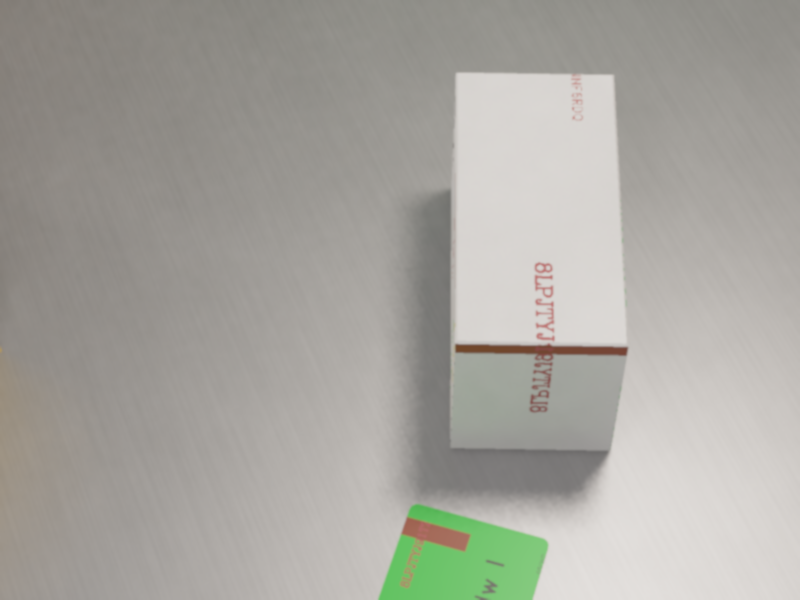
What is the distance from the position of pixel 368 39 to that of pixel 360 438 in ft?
0.67

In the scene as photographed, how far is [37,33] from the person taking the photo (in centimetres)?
90.9

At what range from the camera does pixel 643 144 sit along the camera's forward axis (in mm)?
874

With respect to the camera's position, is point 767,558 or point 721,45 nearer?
point 767,558

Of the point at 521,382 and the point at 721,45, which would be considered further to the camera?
the point at 721,45

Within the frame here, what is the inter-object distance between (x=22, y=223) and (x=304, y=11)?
0.16 metres

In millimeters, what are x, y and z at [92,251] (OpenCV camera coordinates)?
(-126, -20, 842)

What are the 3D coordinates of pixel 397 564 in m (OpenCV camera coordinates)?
(-0.001, 0.097, 0.760)

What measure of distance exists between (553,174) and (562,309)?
0.201 ft

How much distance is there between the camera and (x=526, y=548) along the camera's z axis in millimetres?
764

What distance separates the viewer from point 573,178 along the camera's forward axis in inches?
30.32

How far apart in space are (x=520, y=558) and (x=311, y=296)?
14.3cm

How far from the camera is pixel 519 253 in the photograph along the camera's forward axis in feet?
2.46

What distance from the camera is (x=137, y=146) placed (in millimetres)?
873

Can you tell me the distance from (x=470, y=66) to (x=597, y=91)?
4.57 inches

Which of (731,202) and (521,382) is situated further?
(731,202)

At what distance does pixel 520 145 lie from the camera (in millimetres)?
779

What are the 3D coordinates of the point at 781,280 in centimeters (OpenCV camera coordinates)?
(15.4, -0.8, 83.4)

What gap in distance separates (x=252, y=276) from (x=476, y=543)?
0.15 meters

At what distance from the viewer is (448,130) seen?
34.59 inches

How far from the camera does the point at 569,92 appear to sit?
0.79 m
